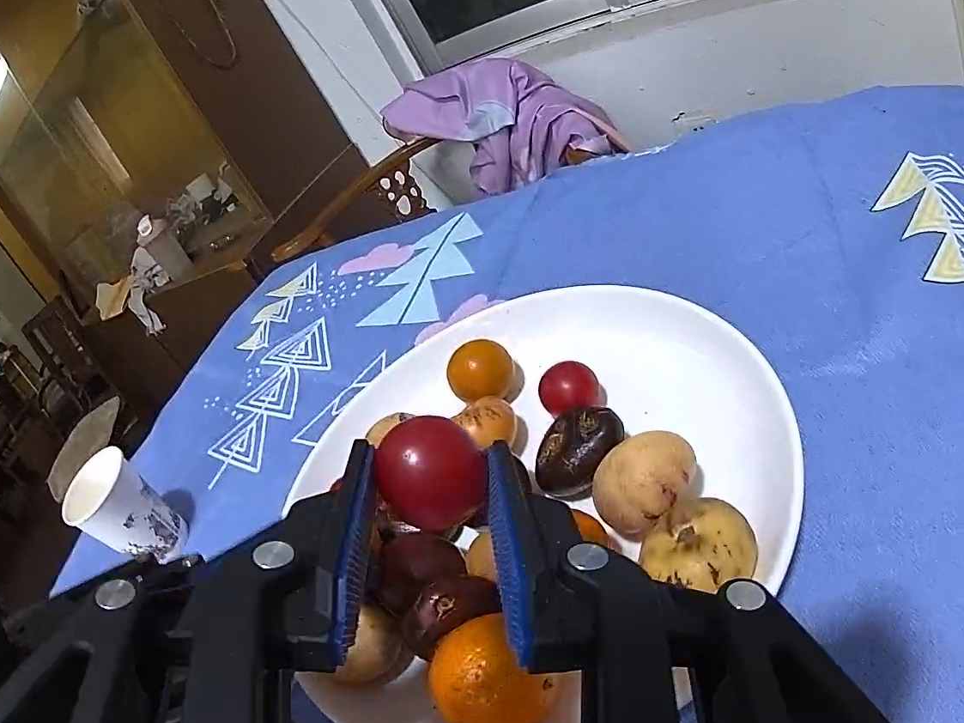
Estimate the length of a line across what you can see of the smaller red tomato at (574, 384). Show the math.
Real span ≈ 3.0 cm
Edges: (538, 394), (596, 379)
Span in pixels = √((596 - 538)² + (394 - 379)²) = 60 px
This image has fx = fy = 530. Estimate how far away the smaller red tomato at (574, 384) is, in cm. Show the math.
Distance from the camera = focal length × real span / span in pixels = 530 × 3.0 / 60 = 26.5 cm
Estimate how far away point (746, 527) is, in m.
0.146
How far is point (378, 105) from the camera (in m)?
1.349
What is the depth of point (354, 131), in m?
1.427
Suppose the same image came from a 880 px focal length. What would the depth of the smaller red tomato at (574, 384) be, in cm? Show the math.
Distance from the camera = focal length × real span / span in pixels = 880 × 3.0 / 60 = 44.0 cm
